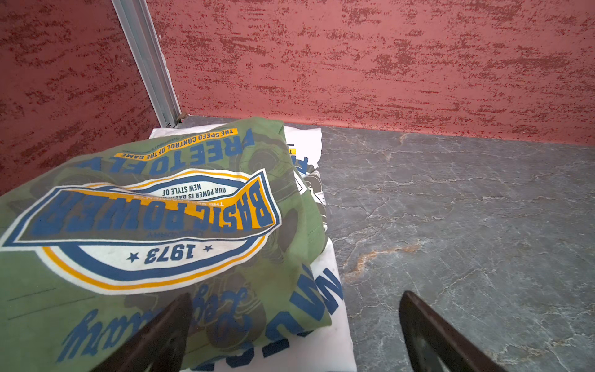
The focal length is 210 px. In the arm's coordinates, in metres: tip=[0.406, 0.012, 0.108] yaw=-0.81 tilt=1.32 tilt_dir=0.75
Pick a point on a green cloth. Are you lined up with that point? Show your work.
Green cloth: pixel (151, 220)
Where the gripper would land if lowered vertically: (288, 352)
Offset right in the picture ≈ -0.114 m
Offset up in the picture ≈ 0.074 m
Picture right, in the arm's axes = (cos(yaw), sin(yaw)) = (cos(-0.81), sin(-0.81)) = (0.689, -0.724)
Picture up, in the arm's axes = (-sin(yaw), cos(yaw)) = (0.724, 0.689)
Move = offset right × picture right + offset up × picture up = -0.114 × (0.689, -0.724) + 0.074 × (0.724, 0.689) = (-0.025, 0.134) m
Goal = tip + move = (0.406, 0.012) + (-0.025, 0.134) = (0.381, 0.146) m
Length of the move = √((-0.025)² + 0.134²) = 0.136 m
Lined up (within 0.02 m)? 0.136 ≥ 0.02, so no
